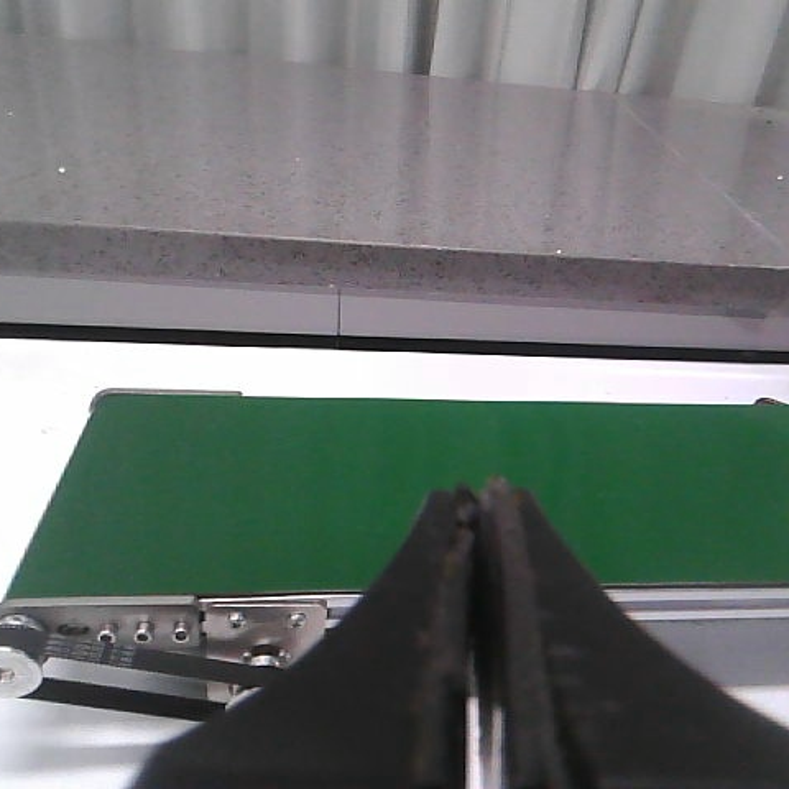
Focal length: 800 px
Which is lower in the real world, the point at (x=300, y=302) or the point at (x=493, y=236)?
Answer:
The point at (x=300, y=302).
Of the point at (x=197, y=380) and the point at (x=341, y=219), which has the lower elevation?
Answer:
The point at (x=197, y=380).
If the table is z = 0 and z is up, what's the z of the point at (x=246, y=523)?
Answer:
6.8 cm.
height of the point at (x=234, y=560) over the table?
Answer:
6.8 cm.
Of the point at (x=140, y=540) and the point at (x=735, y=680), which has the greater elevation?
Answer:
The point at (x=140, y=540).
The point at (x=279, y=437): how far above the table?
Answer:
6.8 cm.
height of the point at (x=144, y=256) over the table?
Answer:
7.4 cm.
